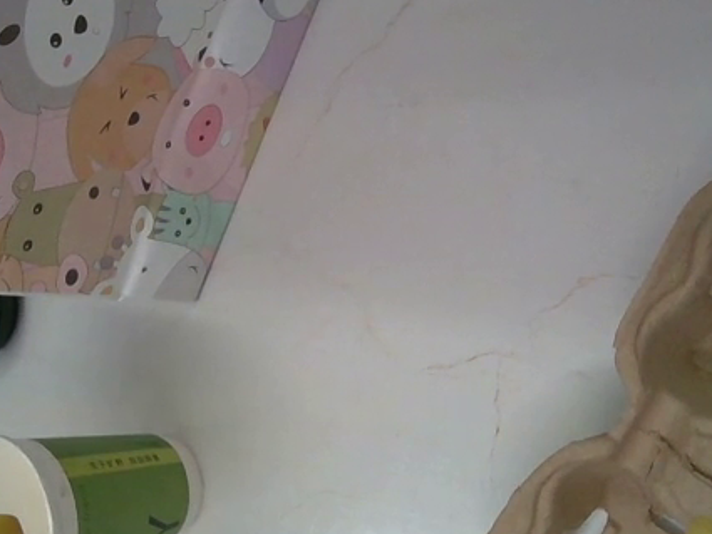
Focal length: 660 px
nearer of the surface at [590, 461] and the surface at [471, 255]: The surface at [590, 461].
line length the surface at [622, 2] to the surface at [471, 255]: 12.3 centimeters.
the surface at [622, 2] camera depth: 28.5 centimeters.
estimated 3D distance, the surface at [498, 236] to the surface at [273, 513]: 19.3 centimeters.
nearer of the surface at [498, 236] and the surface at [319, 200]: The surface at [498, 236].
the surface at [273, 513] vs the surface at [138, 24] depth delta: 6.7 centimeters.
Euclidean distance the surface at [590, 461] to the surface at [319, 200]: 19.4 centimeters.
